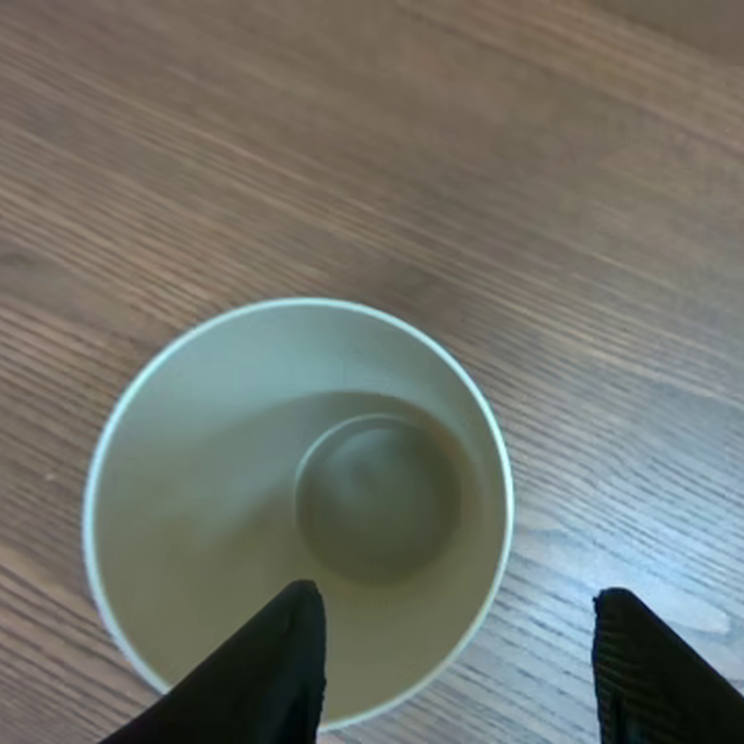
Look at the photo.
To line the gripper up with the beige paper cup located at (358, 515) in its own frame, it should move 1.7 inches left and 4.2 inches down.
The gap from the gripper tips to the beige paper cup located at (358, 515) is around 7.6 inches.
